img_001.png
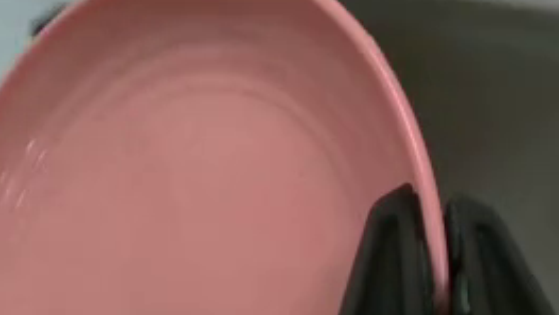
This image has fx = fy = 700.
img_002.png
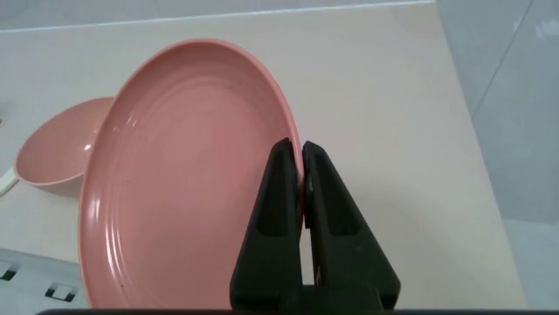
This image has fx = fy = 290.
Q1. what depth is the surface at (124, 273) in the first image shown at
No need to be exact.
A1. roughly 7 inches

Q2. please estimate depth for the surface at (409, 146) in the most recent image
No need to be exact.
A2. roughly 13 inches

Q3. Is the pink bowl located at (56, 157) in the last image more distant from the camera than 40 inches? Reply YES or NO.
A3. NO

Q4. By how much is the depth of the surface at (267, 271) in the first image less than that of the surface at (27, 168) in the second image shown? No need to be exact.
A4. 7 inches

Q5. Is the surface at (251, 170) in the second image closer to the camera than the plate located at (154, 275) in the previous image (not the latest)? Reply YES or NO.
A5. YES

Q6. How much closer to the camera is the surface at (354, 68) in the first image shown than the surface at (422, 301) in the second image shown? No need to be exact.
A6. 4 inches

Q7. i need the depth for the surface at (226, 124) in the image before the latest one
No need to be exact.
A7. roughly 7 inches

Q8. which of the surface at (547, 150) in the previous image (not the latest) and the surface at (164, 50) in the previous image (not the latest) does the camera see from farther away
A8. the surface at (547, 150) in the previous image (not the latest)

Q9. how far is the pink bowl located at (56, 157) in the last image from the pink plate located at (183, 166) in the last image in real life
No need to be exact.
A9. roughly 12 inches

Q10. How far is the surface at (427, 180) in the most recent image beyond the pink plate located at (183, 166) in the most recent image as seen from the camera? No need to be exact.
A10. roughly 5 inches

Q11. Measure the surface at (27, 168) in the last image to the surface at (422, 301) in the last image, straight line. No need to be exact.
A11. roughly 18 inches

